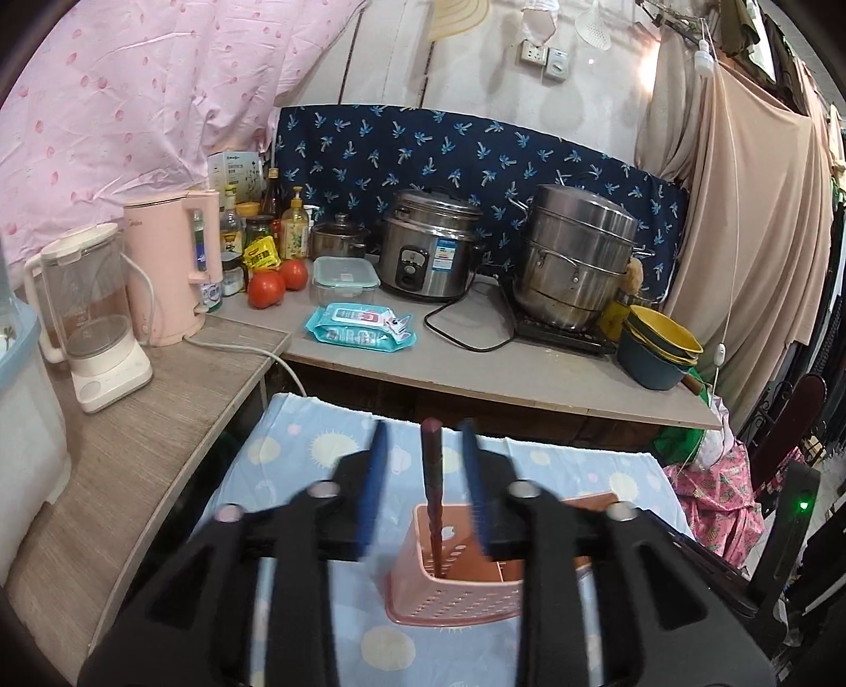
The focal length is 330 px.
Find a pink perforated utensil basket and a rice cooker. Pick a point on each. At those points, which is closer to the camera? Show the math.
Pink perforated utensil basket: pixel (455, 597), depth: about 17.4 cm
Rice cooker: pixel (429, 254), depth: about 74.0 cm
Compare the depths: 17.4 < 74.0
Closer to the camera: pink perforated utensil basket
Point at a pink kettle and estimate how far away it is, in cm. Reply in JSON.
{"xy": [175, 265], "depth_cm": 38.9}
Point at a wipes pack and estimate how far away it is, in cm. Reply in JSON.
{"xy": [360, 328], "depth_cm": 57.7}
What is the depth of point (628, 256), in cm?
65.1
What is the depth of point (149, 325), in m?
0.386
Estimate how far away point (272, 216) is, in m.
0.783
